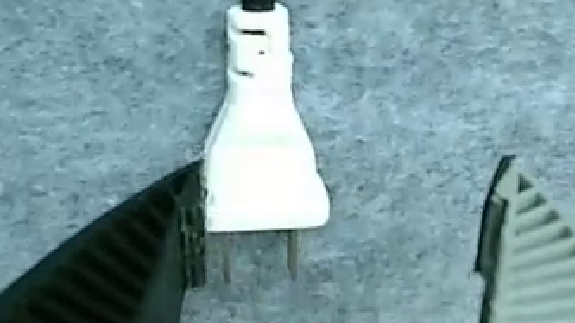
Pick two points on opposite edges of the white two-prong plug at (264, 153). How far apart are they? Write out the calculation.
True size ~ 3.8 cm
Endpoints: (258, 12), (268, 231)
Size in the image = sqrt((268 - 258)**2 + (231 - 12)**2) = 219 px
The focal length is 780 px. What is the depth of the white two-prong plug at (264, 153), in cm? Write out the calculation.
Depth = focal length * true size / size in the image = 780 * 3.8 / 219 = 13.5 cm
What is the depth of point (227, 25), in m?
0.128
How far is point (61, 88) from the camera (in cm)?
13.2
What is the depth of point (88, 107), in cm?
13.4
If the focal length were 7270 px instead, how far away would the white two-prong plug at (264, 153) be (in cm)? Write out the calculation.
Depth = focal length * true size / size in the image = 7270 * 3.8 / 219 = 126.1 cm
